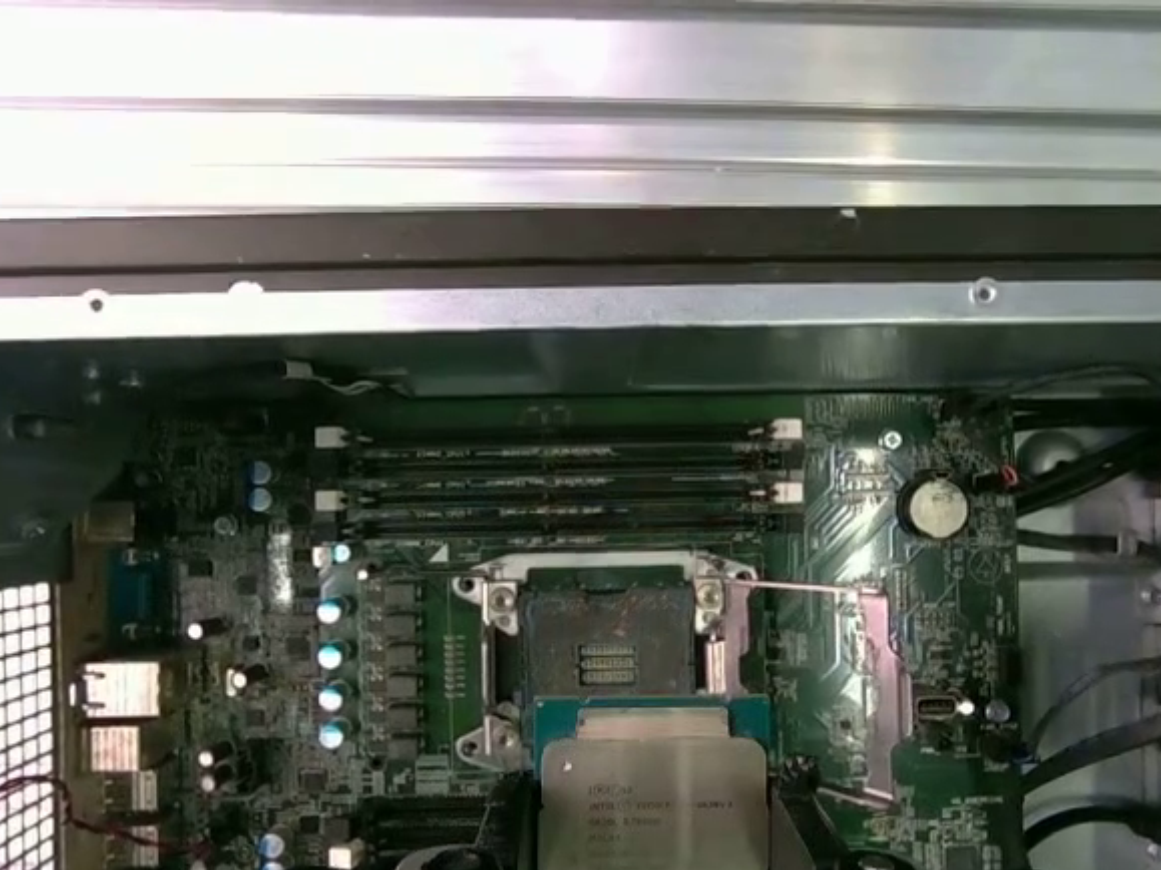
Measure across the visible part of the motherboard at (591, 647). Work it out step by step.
True size ≈ 30.0 cm
Endpoints: (96, 662), (1016, 636)
Size in the image = √((1016 - 96)² + (662 - 636)²) = 920 px
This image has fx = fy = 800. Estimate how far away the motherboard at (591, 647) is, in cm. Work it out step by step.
Depth = focal length × true size / size in the image = 800 × 30.0 / 920 = 26.1 cm
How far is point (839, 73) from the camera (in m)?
0.298
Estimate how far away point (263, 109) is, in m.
0.293
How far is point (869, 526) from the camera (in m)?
0.274
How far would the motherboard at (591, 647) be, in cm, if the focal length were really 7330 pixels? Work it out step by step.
Depth = focal length × true size / size in the image = 7330 × 30.0 / 920 = 239.0 cm
